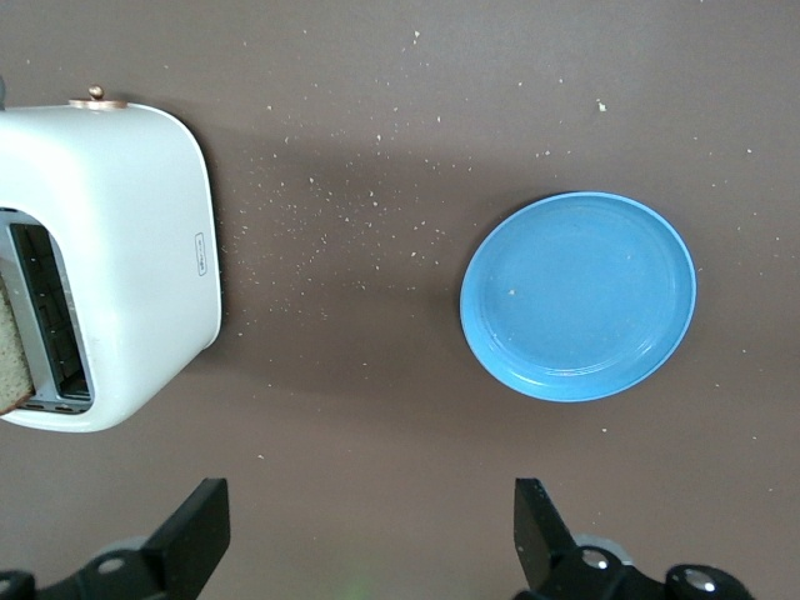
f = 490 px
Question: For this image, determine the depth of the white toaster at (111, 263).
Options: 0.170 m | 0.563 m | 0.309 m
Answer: 0.309 m

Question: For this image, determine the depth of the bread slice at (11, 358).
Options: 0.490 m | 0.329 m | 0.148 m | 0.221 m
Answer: 0.329 m

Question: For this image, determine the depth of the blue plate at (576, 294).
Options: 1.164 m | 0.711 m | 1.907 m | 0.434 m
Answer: 0.434 m

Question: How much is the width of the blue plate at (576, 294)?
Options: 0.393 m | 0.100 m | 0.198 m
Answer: 0.198 m

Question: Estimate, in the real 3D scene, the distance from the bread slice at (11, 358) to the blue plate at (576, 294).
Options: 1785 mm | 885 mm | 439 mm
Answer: 439 mm

